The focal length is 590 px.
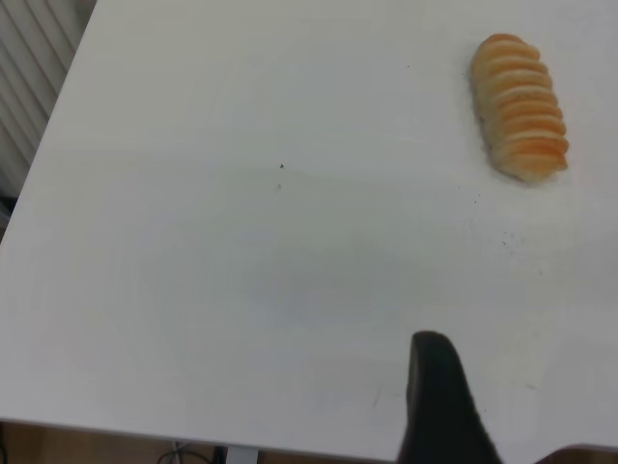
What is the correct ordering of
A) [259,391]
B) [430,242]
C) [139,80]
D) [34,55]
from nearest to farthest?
[259,391] < [430,242] < [139,80] < [34,55]

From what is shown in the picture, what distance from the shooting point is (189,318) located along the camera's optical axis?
43.8cm

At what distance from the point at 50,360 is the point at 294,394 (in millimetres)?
174

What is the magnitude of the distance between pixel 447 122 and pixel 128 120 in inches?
11.07

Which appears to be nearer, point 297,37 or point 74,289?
point 74,289

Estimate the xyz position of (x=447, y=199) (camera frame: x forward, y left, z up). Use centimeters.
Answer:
(49.1, -11.0, 3.3)

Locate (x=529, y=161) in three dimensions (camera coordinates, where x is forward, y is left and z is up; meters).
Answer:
(0.473, -0.170, 0.061)

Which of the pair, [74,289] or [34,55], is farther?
[34,55]

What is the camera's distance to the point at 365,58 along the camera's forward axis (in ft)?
1.843

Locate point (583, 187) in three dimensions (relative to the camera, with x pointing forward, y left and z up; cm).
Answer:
(50.1, -22.5, 4.4)

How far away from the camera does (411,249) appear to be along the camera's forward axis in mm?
468

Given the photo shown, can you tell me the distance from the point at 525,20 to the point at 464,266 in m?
0.284

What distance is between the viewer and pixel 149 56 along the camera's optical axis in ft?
1.823

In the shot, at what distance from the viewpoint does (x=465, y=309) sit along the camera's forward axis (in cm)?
44.5

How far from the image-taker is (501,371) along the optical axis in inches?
16.66

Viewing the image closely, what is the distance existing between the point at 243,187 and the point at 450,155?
180 mm

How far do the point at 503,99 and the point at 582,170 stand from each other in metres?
0.092

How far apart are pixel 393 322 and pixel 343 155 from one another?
0.511 feet

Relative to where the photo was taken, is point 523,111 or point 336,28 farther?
point 336,28

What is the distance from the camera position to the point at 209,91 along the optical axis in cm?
53.9

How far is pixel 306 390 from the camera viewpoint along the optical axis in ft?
1.361

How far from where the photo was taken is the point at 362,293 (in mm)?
450

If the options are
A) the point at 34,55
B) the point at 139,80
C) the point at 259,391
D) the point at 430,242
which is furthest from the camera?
the point at 34,55
